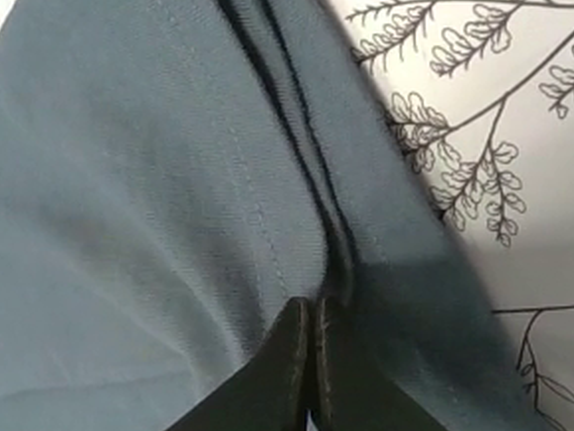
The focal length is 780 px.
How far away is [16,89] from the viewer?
0.693 feet

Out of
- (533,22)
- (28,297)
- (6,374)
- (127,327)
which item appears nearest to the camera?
(533,22)

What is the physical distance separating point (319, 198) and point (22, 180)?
0.13m

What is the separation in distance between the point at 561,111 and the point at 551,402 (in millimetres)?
54

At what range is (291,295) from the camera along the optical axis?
15.7cm

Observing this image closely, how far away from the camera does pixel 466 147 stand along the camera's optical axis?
123mm

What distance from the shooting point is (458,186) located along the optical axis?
128 mm

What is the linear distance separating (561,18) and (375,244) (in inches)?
2.14

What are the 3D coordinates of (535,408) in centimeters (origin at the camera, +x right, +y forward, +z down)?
(4.4, 13.6, 3.4)

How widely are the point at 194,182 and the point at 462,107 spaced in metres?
0.07

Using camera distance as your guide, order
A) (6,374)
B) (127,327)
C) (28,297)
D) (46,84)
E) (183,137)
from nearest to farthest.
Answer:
1. (183,137)
2. (46,84)
3. (127,327)
4. (28,297)
5. (6,374)

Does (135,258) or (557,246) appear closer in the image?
(557,246)

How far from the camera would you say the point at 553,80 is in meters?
0.11

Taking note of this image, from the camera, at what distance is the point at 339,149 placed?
0.14 m

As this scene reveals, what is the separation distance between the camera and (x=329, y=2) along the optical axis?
131 mm

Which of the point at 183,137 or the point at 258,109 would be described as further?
the point at 183,137

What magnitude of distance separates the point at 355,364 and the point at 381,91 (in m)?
0.05

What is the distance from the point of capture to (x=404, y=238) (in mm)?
136

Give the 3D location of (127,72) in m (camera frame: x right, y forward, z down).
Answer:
(-0.034, 0.171, -0.031)

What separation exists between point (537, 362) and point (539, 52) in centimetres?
5.4

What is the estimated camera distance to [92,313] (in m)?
0.26

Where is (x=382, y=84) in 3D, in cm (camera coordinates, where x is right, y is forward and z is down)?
(1.6, 13.0, -2.2)
